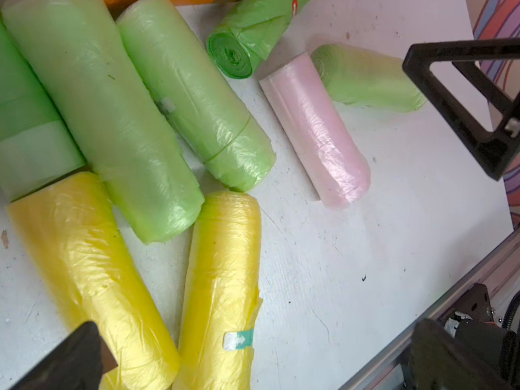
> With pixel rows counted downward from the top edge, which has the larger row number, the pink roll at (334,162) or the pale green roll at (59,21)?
the pink roll
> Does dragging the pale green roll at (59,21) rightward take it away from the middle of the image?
no
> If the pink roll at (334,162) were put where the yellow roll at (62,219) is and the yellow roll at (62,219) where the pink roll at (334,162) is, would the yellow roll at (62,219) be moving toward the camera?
no
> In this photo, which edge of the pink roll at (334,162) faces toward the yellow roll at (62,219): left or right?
left
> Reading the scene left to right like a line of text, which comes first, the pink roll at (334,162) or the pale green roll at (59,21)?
the pale green roll
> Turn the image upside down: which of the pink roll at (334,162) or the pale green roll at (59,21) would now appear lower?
the pale green roll
